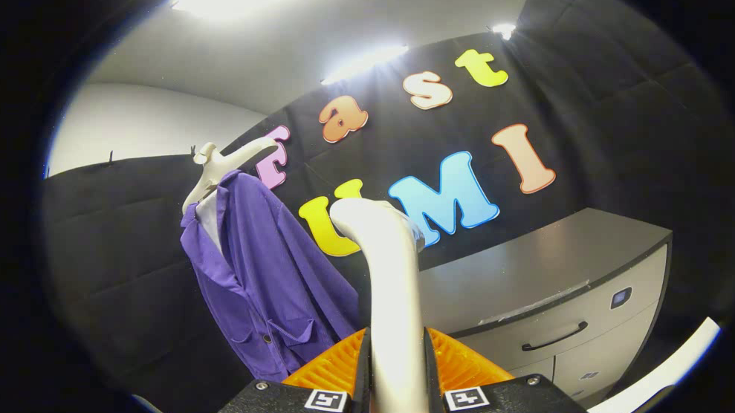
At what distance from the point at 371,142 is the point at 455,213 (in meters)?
0.470

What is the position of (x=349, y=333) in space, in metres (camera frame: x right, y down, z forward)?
(-0.040, 0.268, 0.393)

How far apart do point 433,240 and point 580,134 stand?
0.708 m

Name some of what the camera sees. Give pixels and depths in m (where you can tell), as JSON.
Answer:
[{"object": "garment steamer", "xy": [391, 304], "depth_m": 0.120}, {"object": "hanger", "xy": [224, 163]}, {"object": "purple jacket", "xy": [261, 275], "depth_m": 0.424}]

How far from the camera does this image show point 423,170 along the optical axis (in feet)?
2.912

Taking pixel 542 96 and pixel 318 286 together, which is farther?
pixel 542 96

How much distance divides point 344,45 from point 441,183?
256.4 cm

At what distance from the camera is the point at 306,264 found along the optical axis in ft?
1.403

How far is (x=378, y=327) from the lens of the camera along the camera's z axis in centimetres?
11.3

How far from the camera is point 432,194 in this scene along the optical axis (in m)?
0.871

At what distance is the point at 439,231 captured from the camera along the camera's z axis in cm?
85.4

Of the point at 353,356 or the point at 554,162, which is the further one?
the point at 554,162

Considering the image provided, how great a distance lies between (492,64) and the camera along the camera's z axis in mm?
774

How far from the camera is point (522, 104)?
28.94 inches

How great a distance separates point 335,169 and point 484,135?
62.1cm

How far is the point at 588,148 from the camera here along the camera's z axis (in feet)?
1.744

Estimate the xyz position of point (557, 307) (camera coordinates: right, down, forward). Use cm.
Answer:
(26.4, 16.0, 23.7)

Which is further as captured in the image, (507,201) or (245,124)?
(245,124)
